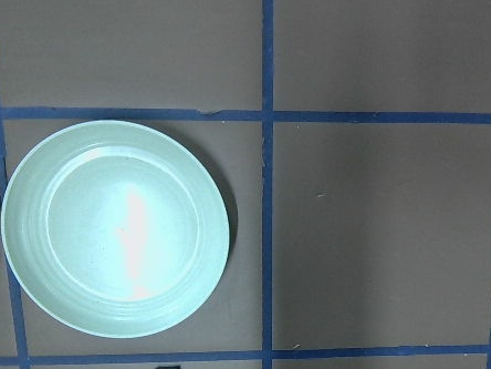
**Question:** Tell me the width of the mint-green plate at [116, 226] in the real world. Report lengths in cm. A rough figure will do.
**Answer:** I'd estimate 20 centimetres.

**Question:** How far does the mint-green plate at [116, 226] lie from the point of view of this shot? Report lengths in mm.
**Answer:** I'd estimate 477 millimetres.

